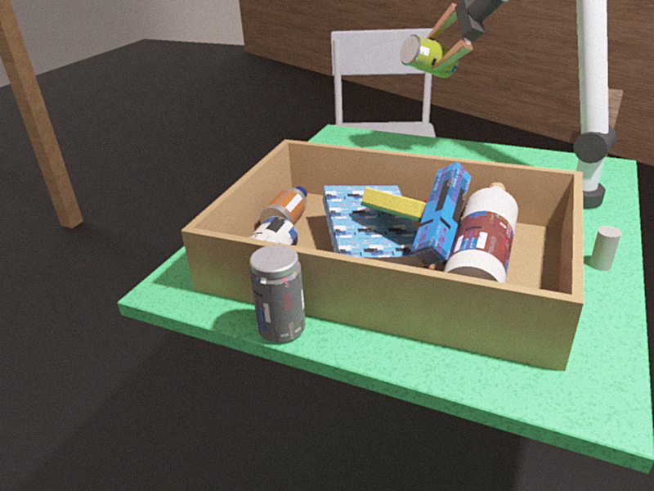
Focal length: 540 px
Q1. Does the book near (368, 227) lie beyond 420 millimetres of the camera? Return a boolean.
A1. True

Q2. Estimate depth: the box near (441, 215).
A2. Approximately 839 millimetres

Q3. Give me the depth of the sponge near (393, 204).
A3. Approximately 918 millimetres

